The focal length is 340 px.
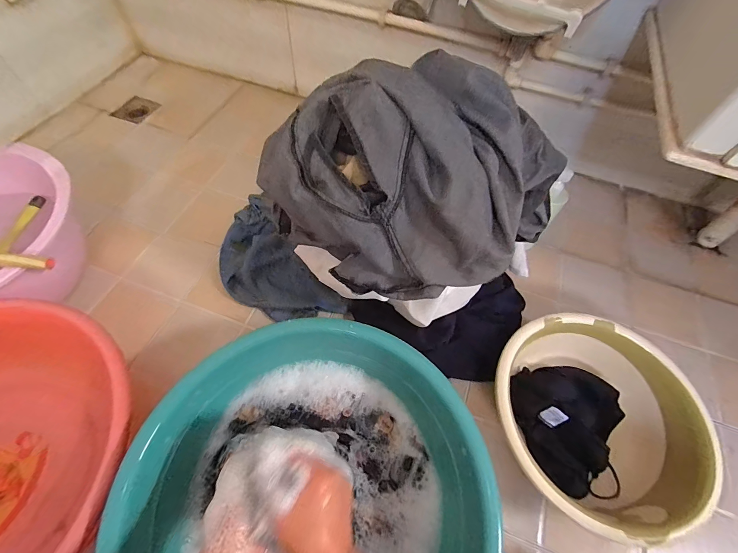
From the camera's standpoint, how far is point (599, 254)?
83.0 centimetres

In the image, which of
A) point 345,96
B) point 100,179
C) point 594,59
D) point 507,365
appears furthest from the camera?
point 100,179

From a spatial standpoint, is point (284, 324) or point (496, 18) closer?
point (284, 324)

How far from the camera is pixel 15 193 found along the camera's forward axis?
74.4 centimetres

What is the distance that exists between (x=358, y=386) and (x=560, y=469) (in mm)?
341

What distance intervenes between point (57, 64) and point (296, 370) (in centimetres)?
115.3

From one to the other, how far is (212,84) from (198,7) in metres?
0.199

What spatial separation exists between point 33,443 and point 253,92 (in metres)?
1.037

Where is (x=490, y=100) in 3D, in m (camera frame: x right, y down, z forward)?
(0.153, -0.222, 0.430)

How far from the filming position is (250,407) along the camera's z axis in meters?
0.516

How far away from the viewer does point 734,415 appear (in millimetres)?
624

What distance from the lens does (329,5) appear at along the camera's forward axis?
2.829 ft

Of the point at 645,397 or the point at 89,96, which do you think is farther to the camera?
the point at 89,96

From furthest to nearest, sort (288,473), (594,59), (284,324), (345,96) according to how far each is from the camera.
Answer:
1. (594,59)
2. (284,324)
3. (345,96)
4. (288,473)

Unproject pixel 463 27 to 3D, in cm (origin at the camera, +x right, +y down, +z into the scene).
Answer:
(22.1, -58.7, 80.1)

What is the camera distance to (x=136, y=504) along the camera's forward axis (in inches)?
15.06

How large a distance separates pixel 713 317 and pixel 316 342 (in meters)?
0.889

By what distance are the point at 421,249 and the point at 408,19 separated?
70.1cm

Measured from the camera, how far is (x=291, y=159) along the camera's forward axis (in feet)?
1.423

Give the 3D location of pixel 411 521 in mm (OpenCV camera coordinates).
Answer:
(59, 340, 471)

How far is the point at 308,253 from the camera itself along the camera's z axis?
1.936 feet

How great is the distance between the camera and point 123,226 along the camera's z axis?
774 millimetres

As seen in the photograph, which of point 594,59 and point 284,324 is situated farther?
point 594,59
